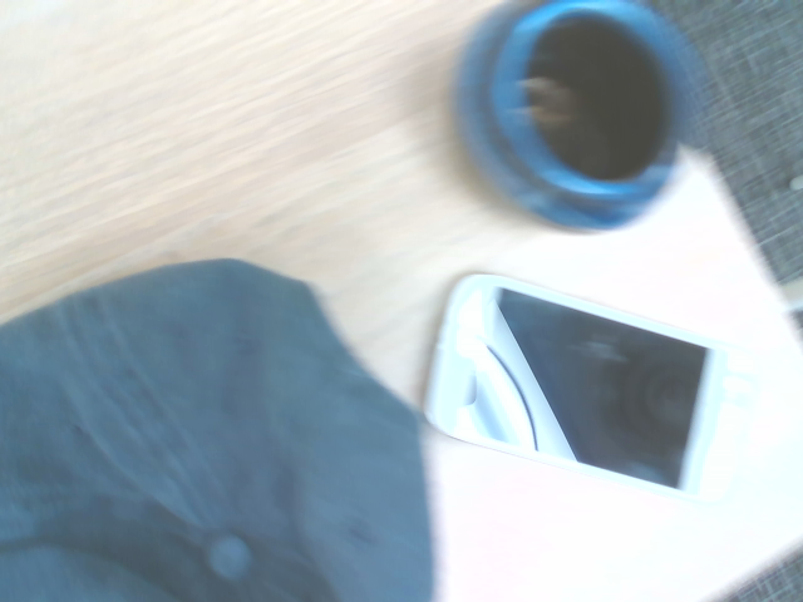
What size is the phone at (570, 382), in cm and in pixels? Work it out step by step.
Physical size ≈ 13.9 cm
Endpoints: (436, 346), (745, 430)
Size in the image = √((745 - 436)² + (430 - 346)²) = 320 px
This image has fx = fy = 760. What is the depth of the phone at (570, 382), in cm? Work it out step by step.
Depth = focal length × physical size / size in the image = 760 × 13.9 / 320 = 33.0 cm
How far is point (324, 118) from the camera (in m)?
0.310
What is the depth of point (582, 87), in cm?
28.8
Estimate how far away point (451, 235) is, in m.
0.313
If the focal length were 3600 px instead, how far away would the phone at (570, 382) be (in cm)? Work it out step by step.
Depth = focal length × physical size / size in the image = 3600 × 13.9 / 320 = 156.4 cm
